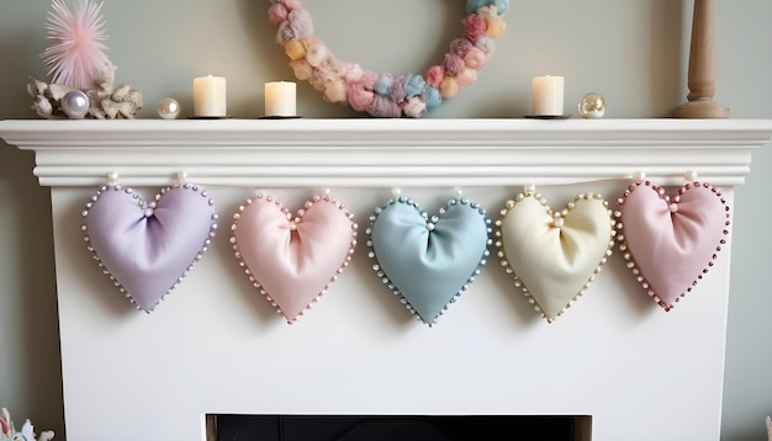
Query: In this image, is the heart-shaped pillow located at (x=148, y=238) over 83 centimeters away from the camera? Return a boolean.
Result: True
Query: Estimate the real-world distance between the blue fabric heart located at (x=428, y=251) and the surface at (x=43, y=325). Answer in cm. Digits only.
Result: 73.5
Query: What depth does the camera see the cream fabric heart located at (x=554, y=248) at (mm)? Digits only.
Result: 1666
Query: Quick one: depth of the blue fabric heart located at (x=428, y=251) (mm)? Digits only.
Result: 1671
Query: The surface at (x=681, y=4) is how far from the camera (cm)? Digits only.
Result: 172.6
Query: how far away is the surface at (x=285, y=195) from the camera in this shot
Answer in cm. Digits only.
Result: 171.1
